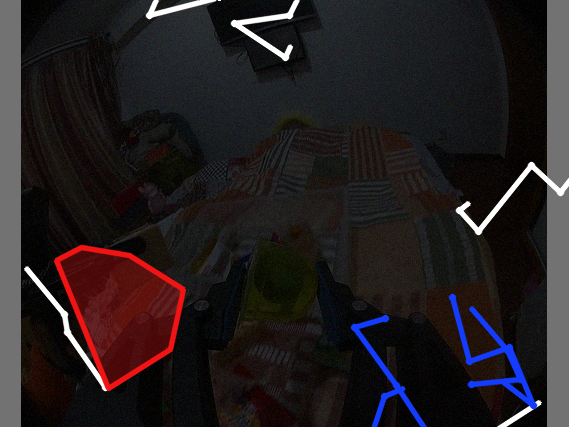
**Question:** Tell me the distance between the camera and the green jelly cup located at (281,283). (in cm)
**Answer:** Close to 9.8 centimetres.

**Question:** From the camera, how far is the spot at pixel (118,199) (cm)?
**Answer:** About 90.2 centimetres.

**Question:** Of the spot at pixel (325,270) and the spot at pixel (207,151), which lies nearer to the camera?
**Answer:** That's the spot at pixel (325,270).

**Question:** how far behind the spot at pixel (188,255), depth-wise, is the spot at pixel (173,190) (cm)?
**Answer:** Just about 106.3 centimetres.

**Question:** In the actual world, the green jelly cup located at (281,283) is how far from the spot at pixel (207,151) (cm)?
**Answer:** I'd say 189.9 centimetres.

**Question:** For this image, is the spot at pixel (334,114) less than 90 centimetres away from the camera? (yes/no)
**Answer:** no

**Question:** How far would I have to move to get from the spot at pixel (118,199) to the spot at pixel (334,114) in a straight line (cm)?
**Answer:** It's about 157.2 centimetres.

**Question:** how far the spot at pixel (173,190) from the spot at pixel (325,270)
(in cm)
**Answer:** ~161.1 centimetres

